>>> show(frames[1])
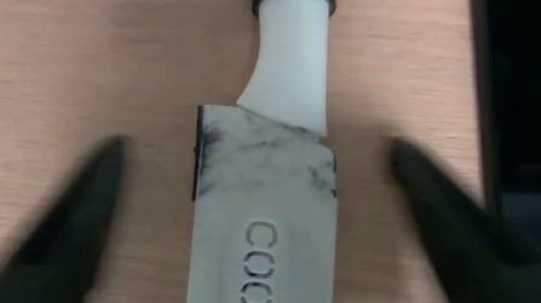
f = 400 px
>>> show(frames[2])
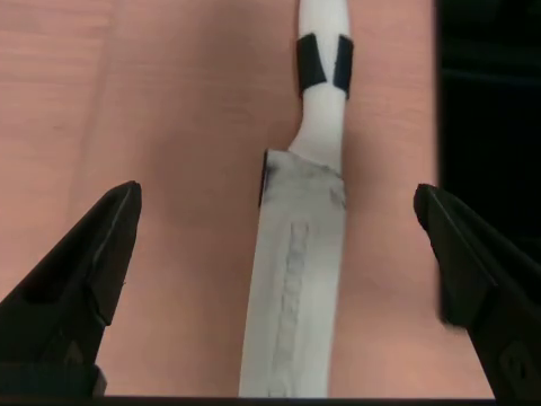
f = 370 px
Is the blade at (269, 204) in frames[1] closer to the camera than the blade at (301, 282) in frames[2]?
yep
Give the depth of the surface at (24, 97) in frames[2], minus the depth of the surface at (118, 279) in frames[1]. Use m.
0.091 meters
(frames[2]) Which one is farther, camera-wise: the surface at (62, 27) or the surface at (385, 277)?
the surface at (62, 27)
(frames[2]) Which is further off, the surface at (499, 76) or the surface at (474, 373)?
the surface at (499, 76)
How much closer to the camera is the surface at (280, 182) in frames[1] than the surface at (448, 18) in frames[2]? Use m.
0.129 meters
